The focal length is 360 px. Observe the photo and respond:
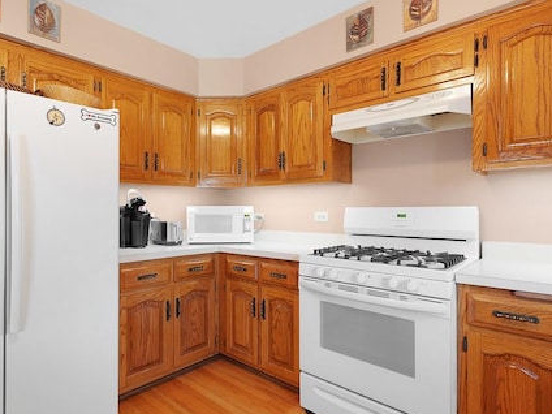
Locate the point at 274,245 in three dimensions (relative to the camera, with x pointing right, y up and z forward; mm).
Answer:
(-31, -306, 2905)

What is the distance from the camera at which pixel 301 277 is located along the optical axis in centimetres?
219

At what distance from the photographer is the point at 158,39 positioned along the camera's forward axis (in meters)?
2.70

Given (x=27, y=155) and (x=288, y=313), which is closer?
(x=27, y=155)

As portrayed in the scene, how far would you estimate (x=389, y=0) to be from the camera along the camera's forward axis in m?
2.27

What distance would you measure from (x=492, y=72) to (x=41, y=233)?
236cm

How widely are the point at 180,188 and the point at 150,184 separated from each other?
0.53 m

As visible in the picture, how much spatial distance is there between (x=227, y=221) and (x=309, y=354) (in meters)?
1.18

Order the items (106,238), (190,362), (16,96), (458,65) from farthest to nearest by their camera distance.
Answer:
(190,362), (458,65), (106,238), (16,96)

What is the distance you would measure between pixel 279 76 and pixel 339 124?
0.75m

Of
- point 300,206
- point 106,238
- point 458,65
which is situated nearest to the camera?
point 106,238

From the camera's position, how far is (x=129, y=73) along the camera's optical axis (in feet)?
8.30

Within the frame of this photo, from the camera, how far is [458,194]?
7.65ft

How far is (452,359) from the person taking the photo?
5.64ft

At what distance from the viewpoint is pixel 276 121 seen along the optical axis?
9.44ft

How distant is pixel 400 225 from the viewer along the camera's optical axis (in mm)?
2445

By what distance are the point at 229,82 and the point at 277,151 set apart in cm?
79

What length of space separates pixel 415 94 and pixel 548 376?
1.51m

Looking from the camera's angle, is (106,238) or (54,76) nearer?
(106,238)

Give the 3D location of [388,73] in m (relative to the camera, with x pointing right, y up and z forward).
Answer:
(0.68, 0.83, 2.32)

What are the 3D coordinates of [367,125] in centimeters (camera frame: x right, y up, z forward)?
(54, 50, 226)

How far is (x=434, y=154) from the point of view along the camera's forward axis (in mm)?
2425

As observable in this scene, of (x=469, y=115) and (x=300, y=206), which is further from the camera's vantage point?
(x=300, y=206)
